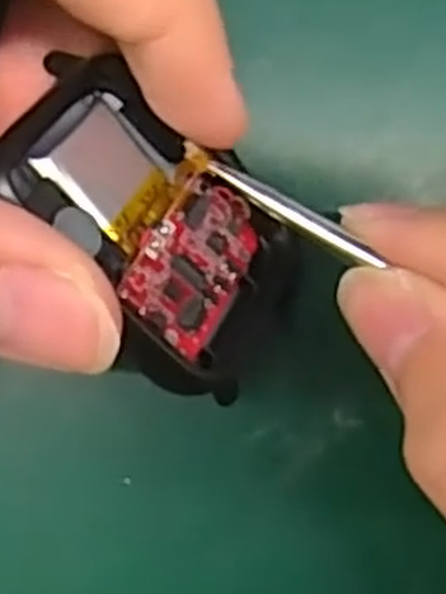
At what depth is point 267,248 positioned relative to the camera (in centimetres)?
15.1

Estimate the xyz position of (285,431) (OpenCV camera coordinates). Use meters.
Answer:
(0.010, 0.022, 0.157)

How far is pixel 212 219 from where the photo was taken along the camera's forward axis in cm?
14.4

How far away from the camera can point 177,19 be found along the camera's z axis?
12.2 centimetres

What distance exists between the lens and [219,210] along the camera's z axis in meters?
0.146

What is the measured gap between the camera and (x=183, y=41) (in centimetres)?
12.4

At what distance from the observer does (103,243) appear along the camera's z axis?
0.128m

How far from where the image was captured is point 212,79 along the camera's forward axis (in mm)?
130

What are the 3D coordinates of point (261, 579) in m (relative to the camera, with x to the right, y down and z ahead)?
(0.006, 0.047, 0.158)

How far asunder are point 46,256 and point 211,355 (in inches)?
1.22

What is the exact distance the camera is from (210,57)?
0.128 metres

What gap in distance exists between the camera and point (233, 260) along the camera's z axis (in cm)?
14.4

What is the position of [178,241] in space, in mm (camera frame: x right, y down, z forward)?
(-6, -8, 138)
